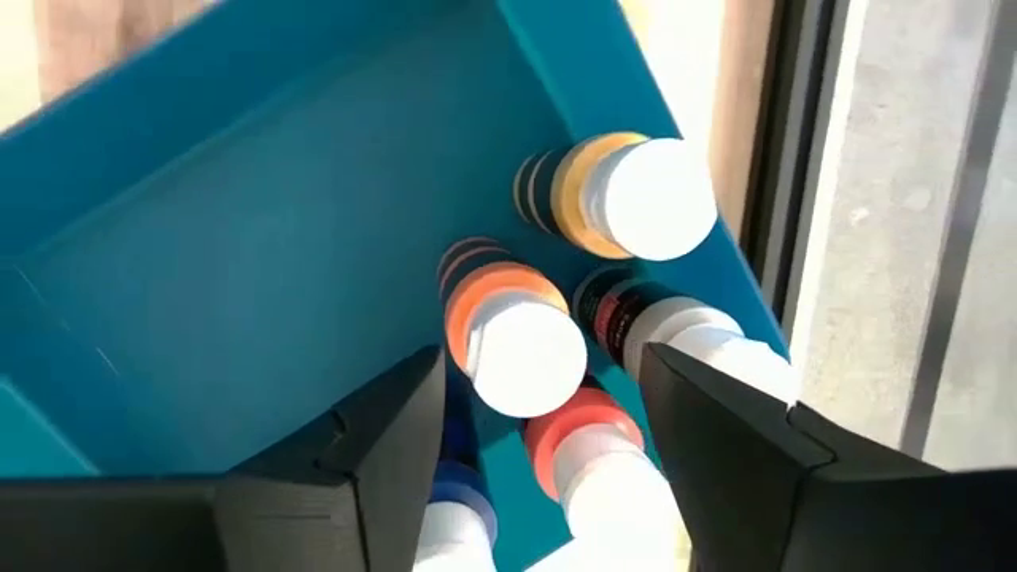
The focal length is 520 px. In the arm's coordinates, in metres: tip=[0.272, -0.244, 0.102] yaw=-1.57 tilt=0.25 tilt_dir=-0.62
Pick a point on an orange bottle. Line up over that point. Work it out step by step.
Orange bottle: at (506, 331)
Going straight down, the gripper lands at: (546, 359)
Gap right in the picture: about -0.009 m
Gap up in the picture: about 0.007 m
Picture right, in the arm's axes = (cos(yaw), sin(yaw)) = (cos(-1.57), sin(-1.57)) = (0.001, -1.000)
Picture up, in the arm's axes = (-sin(yaw), cos(yaw)) = (1.000, 0.001)
Move = gap right * picture right + gap up * picture up = -0.009 * (0.001, -1.000) + 0.007 * (1.000, 0.001) = (0.007, 0.009) m
Goal = tip + move = (0.272, -0.244) + (0.007, 0.009) = (0.279, -0.235) m
Distance to move = sqrt(0.007^2 + 0.009^2) = 0.011 m
Lined up before moving (within 0.02 m)? 0.011 < 0.02, so yes
